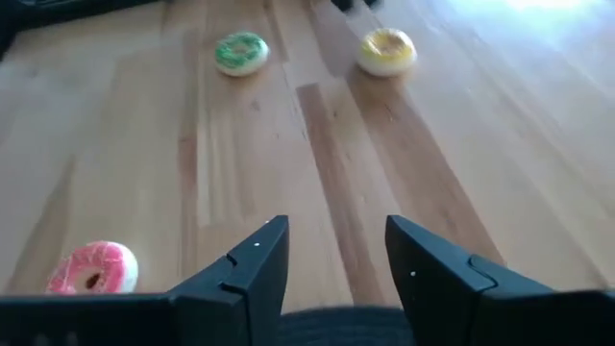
[request] If columns are counted from the image's right edge, is the pink donut at (x=99, y=269)'s column number minus the green-frosted donut at (x=242, y=46)'s positive or negative?
A. negative
B. positive
[reply] B
[request] When passing the pink donut at (x=99, y=269) over to the green-frosted donut at (x=242, y=46), does the object travel rightward in the photo?
A. yes
B. no
[reply] A
[request] A list sorted from nearest to farthest from the camera puts the green-frosted donut at (x=242, y=46) before the pink donut at (x=99, y=269). Is that order correct or wrong?
A. wrong
B. correct
[reply] A
